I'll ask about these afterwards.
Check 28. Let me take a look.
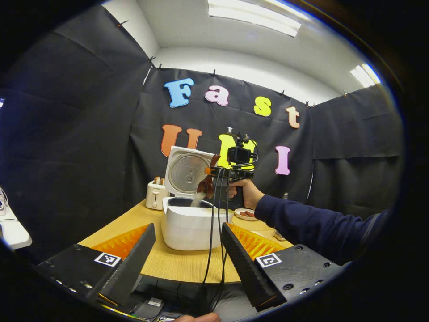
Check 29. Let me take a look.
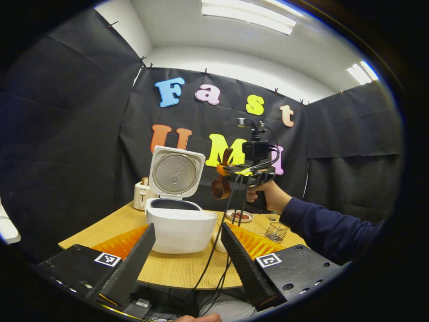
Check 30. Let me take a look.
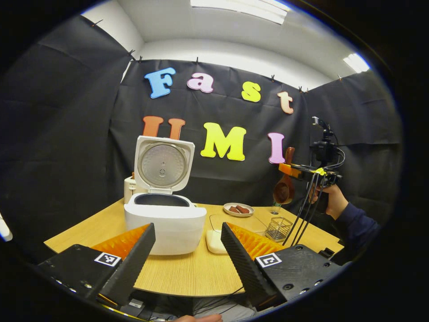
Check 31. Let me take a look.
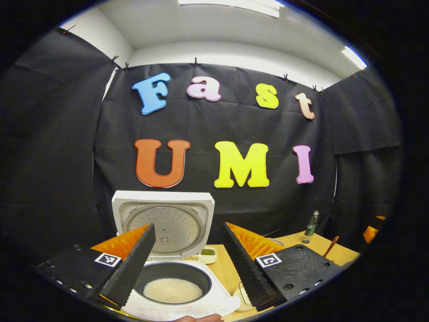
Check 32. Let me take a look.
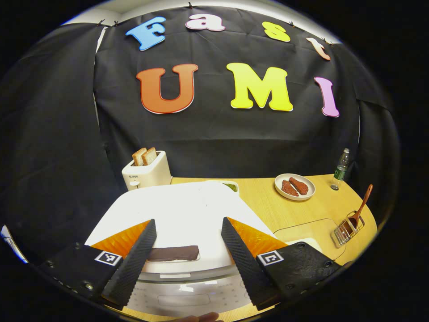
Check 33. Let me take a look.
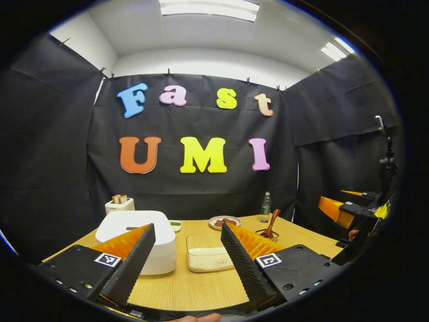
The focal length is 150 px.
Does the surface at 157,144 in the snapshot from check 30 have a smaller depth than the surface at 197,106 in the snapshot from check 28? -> yes
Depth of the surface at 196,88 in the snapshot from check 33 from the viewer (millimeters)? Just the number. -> 1065
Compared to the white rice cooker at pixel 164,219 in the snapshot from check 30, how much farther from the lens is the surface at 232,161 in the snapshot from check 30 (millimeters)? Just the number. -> 795
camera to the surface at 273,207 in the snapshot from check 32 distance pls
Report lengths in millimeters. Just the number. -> 461
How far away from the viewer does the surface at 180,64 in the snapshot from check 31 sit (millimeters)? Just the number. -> 801
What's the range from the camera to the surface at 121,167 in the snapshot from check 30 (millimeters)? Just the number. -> 863
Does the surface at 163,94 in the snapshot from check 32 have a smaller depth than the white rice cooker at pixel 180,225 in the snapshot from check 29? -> no
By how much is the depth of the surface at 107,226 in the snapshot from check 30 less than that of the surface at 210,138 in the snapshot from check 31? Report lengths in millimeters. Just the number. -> 445
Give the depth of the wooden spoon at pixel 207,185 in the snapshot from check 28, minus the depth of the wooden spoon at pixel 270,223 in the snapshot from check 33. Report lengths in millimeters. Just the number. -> -72
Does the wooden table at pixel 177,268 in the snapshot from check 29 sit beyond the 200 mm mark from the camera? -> yes
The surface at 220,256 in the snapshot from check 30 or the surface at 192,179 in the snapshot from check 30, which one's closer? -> surface at 220,256 in the snapshot from check 30
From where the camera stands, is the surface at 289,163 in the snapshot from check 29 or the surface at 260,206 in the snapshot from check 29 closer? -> surface at 260,206 in the snapshot from check 29
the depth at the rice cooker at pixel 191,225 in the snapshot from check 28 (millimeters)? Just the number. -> 355
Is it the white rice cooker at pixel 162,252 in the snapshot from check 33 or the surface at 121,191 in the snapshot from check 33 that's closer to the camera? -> white rice cooker at pixel 162,252 in the snapshot from check 33
